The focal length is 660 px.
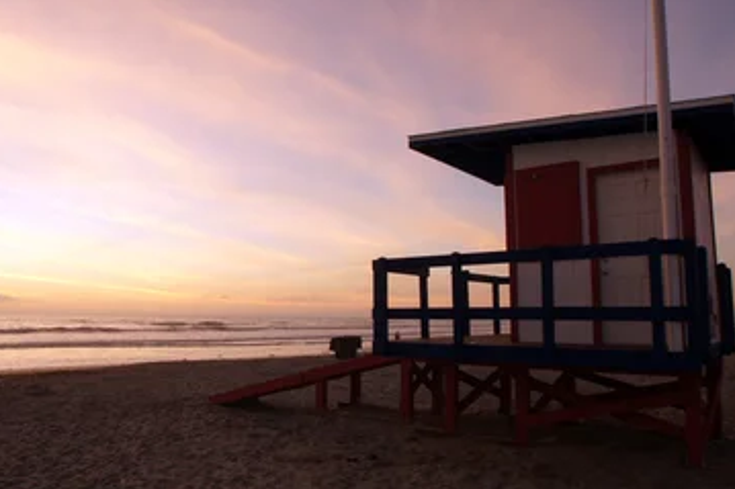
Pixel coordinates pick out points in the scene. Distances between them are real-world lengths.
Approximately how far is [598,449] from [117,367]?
815 inches

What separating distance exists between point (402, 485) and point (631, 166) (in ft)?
19.4

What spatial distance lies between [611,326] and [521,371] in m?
1.57

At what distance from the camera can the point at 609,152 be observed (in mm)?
10482

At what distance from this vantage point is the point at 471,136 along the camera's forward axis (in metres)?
11.1

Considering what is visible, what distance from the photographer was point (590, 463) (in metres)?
8.77

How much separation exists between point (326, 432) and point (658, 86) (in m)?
7.14

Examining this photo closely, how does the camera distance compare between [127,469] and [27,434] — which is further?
[27,434]

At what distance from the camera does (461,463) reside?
8.79 m

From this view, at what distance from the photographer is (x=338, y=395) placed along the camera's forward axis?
16.5m

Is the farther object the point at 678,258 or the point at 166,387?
the point at 166,387

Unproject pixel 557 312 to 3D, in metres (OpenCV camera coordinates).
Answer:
(2.45, 0.89, 8.82)

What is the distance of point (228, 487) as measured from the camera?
7878mm

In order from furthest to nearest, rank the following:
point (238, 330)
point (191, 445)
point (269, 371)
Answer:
point (238, 330)
point (269, 371)
point (191, 445)

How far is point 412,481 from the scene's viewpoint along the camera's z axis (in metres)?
8.03

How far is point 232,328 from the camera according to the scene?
78.3 metres

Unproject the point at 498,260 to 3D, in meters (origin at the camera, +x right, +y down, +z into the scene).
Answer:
(1.80, 0.23, 9.38)

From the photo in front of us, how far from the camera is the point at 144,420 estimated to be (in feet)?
40.2

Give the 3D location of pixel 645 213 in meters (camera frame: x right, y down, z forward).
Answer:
(4.12, -0.45, 10.23)

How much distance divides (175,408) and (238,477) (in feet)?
19.4

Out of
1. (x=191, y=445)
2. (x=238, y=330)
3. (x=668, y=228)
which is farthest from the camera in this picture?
(x=238, y=330)

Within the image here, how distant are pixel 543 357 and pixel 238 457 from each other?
4.52m
